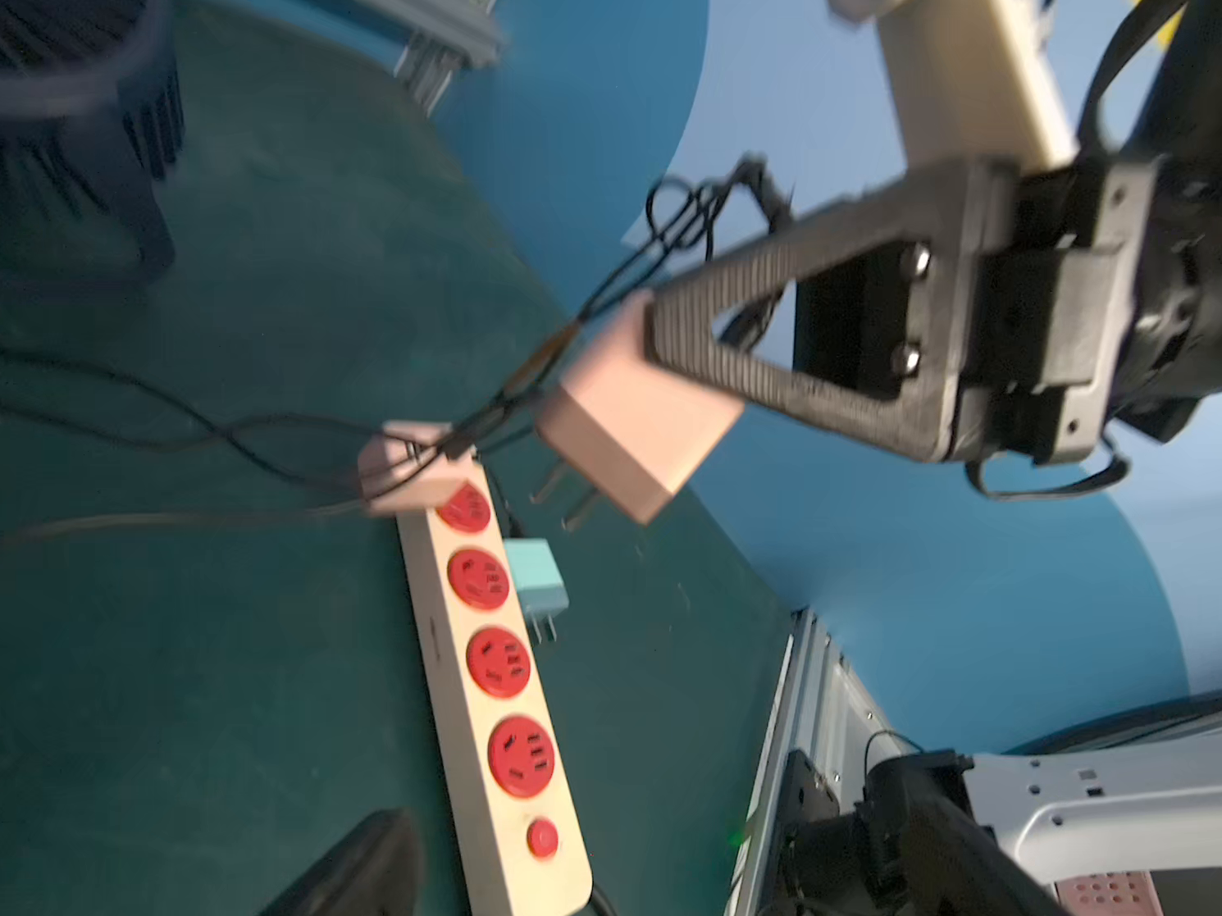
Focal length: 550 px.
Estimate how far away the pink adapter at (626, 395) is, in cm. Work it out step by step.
True size ≈ 3.6 cm
Edge pixels: (580, 354), (701, 462)
Size in the image = √((701 − 580)² + (462 − 354)²) = 162 px
Depth = focal length × true size / size in the image = 550 × 3.6 / 162 = 12.2 cm
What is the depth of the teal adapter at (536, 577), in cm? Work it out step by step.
True size ≈ 6.1 cm
Edge pixels: (524, 538), (555, 636)
Size in the image = √((555 − 524)² + (636 − 538)²) = 103 px
Depth = focal length × true size / size in the image = 550 × 6.1 / 103 = 32.6 cm
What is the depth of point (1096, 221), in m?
0.114
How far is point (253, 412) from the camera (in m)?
0.271
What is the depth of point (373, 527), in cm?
29.2
